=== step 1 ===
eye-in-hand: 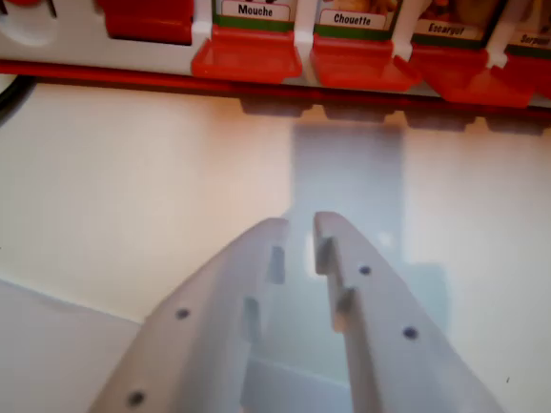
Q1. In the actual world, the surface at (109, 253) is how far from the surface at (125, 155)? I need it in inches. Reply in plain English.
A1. The estimated distance from the surface at (125, 155) to the surface at (109, 253) is 1.4 in.

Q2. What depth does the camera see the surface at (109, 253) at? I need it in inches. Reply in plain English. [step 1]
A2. The distance between the lens and the surface at (109, 253) is 4.7 in.

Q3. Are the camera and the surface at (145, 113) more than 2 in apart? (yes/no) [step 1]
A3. yes

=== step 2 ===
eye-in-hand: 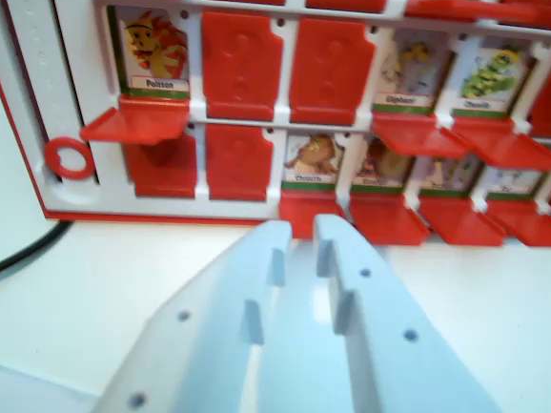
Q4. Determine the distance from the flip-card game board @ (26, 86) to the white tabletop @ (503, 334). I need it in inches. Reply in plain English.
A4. The vector from the flip-card game board @ (26, 86) to the white tabletop @ (503, 334) has a length of 9.1 in.

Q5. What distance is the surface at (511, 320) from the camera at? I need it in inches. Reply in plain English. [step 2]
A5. The scene depth at the surface at (511, 320) is 6.5 in.

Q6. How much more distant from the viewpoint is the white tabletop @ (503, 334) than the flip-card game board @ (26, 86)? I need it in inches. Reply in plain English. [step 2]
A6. From the camera, the white tabletop @ (503, 334) is more distant than the flip-card game board @ (26, 86) by 1.8 in.

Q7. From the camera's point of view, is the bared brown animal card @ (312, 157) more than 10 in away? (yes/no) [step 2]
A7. no

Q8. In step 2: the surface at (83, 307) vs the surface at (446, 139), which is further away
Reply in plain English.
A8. Between the surface at (83, 307) and the surface at (446, 139), the more distant from the lens is the surface at (83, 307).

